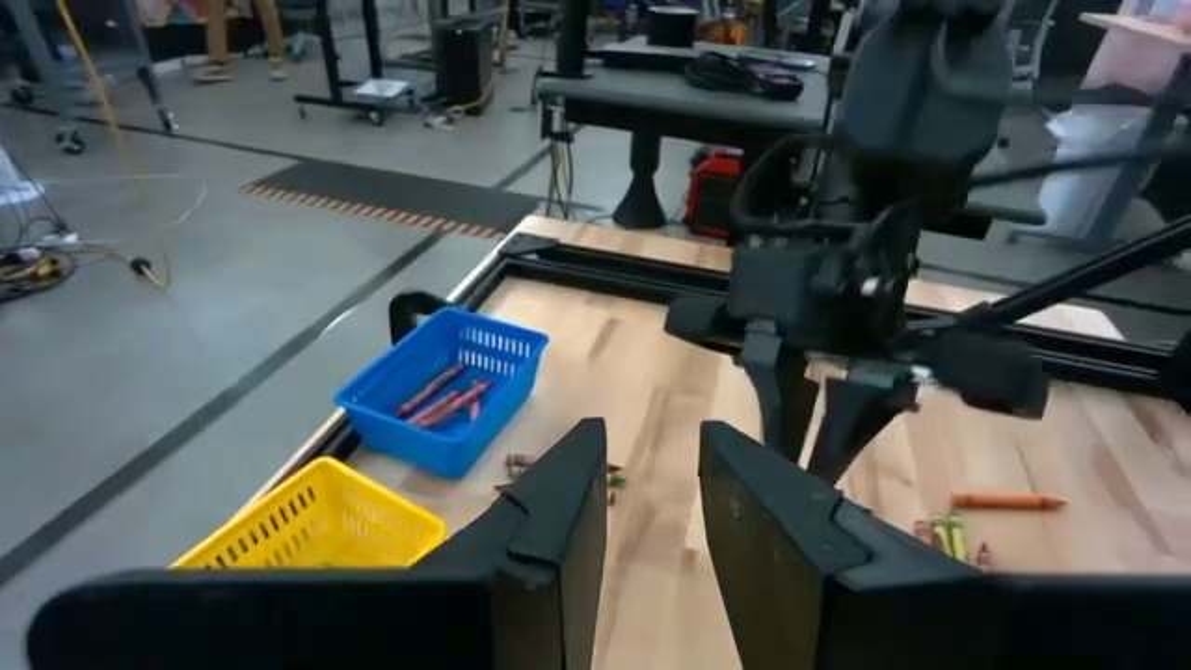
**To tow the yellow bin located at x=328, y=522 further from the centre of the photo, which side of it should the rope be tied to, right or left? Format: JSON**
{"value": "left"}

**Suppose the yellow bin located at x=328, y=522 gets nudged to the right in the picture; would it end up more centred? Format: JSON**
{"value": "yes"}

